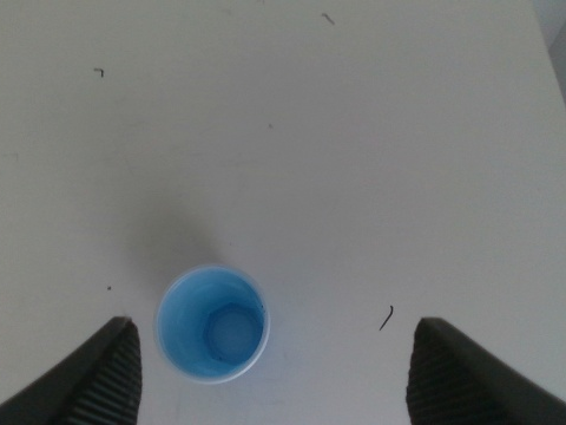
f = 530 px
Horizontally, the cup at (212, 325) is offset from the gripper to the left.
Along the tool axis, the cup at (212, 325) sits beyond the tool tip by 0.237 m.
